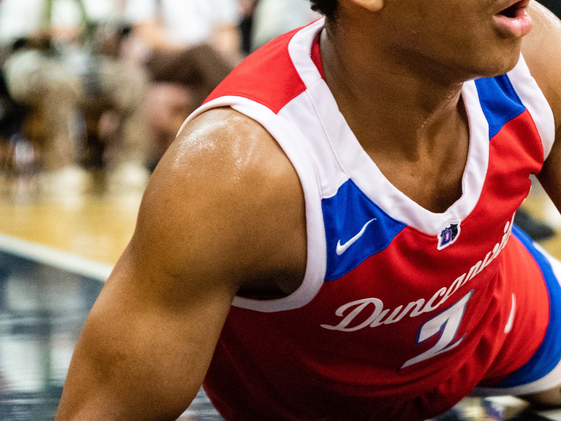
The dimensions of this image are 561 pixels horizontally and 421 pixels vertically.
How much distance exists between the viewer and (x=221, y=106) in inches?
81.1

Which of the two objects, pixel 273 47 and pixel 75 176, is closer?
pixel 273 47

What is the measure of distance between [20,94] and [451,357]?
759 centimetres

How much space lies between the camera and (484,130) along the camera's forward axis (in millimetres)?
2173

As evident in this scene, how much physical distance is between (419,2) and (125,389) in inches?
26.6

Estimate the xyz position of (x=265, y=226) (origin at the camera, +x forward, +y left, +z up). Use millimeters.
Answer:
(1970, 20, -23)

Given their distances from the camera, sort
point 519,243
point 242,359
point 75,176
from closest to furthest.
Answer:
point 242,359 → point 519,243 → point 75,176

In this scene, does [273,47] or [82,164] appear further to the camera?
[82,164]

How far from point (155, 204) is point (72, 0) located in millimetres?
8068

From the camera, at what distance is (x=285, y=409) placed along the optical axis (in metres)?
2.47

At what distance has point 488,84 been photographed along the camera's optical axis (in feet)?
7.25

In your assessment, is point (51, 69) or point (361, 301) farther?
point (51, 69)

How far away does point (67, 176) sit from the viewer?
30.4 ft

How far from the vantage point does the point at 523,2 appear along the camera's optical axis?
200 centimetres

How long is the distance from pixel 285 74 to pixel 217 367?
58 centimetres

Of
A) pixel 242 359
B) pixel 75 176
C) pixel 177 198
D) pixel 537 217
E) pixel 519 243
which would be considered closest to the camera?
pixel 177 198

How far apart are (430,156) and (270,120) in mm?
288

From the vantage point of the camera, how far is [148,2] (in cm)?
942

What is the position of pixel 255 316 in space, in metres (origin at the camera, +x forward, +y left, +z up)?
(2.21, 0.04, -0.16)

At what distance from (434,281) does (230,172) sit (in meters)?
0.40

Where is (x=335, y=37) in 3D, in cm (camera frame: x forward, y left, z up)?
(216, -8, 27)

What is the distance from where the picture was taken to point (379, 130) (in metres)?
2.12

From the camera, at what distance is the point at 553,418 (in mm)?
2837
